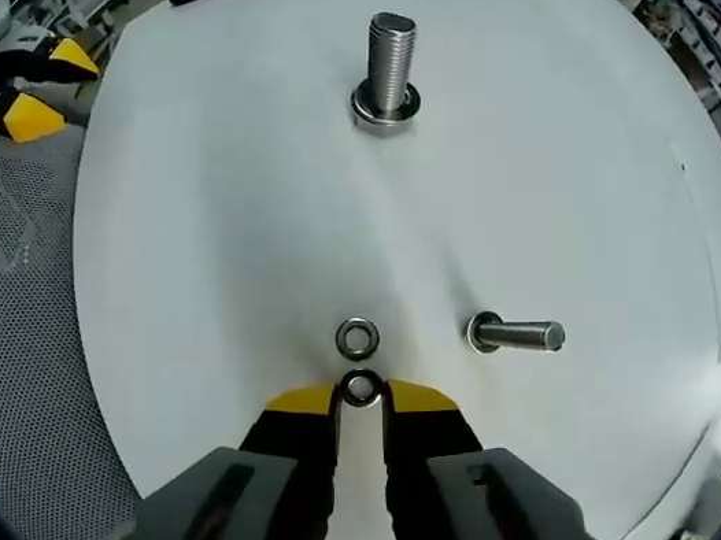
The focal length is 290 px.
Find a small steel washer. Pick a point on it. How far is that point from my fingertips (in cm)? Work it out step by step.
Where the fingertips would meet: at (374, 374), depth ~ 12.8 cm
Small steel washer: at (351, 325), depth ~ 13.1 cm
Ahead = object depth - fingertip depth = 13.1 - 12.8 = 0.3 cm
Right of the fingertips ~ -1.1 cm
Down from the fingertips ~ -2.4 cm
Distance = sqrt(ahead**2 + right**2 + down**2) = sqrt(0.3**2 + (-1.1)**2 + (-2.4)**2) = 2.7 cm
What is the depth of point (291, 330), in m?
0.13
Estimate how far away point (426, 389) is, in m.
0.10
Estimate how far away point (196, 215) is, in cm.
14.5
